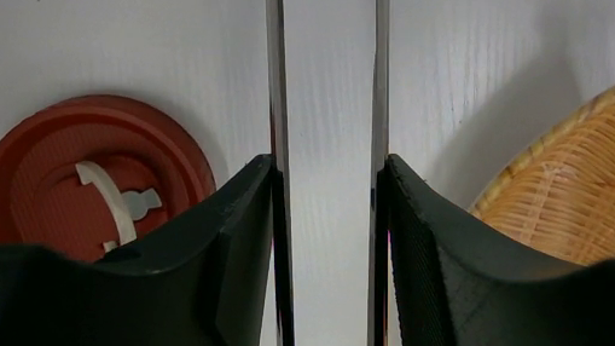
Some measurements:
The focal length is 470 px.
the red lid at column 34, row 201 lateral offset from jaws (cm; use signs: + is right):
-15
gripper advance to level with the red lid (cm):
3
